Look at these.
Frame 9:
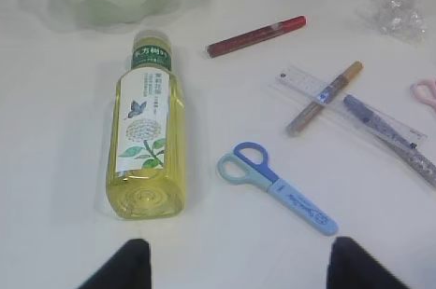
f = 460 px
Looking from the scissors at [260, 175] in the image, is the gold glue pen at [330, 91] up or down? up
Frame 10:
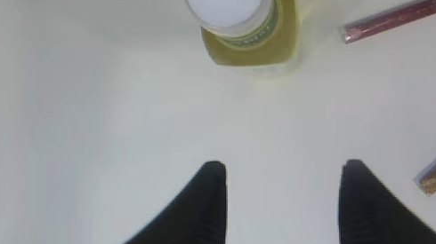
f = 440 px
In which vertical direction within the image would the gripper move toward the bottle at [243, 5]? up
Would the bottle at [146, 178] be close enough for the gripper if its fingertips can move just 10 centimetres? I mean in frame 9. No
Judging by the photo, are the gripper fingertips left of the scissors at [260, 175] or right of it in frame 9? left
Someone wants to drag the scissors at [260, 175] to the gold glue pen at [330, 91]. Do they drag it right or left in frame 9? right
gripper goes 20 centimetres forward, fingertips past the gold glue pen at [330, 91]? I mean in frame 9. No
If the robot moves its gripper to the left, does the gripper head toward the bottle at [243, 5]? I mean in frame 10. Yes
